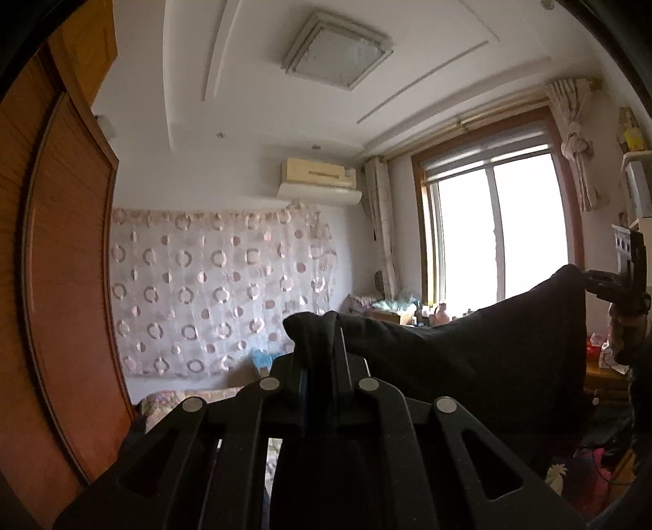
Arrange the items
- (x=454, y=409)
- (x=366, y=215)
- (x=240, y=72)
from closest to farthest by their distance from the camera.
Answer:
1. (x=454, y=409)
2. (x=240, y=72)
3. (x=366, y=215)

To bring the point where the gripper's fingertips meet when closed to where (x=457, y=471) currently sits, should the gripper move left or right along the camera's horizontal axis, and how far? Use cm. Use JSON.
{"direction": "right", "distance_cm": 3.4}

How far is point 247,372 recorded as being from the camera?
7.033 ft

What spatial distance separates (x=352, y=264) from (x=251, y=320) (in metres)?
1.198

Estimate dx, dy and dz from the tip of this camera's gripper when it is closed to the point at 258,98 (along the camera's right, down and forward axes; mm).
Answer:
(-451, -1337, 1360)

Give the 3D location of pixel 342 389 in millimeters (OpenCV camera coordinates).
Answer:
(8, 37, 77)

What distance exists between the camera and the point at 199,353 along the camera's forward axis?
194.1 cm

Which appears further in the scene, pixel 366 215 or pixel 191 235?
pixel 366 215

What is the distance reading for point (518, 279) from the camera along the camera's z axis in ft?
4.831

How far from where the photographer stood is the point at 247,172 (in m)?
2.151

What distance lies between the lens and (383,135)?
2.138m

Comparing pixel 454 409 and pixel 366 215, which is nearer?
pixel 454 409

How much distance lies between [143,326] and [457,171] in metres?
3.044

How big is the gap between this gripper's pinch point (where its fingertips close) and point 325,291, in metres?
2.387

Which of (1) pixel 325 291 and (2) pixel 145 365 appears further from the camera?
(1) pixel 325 291

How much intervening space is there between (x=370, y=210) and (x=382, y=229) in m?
0.318

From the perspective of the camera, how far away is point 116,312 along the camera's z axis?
158.5 centimetres

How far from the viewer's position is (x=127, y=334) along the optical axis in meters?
1.629

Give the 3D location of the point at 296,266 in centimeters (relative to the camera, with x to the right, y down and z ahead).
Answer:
(-22.2, -7.8, 236.8)

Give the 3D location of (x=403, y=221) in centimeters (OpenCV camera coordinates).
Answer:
(83.5, -52.8, 238.0)

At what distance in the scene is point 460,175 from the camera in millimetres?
1892

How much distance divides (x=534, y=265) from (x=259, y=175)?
96.86 inches

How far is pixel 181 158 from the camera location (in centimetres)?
185.7

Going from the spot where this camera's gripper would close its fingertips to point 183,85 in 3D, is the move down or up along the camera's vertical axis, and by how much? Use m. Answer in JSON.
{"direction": "up", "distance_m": 1.292}

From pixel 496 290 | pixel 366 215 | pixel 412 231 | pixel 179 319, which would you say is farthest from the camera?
pixel 366 215

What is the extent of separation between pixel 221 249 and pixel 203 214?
346mm

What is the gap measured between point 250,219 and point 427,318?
1794 mm
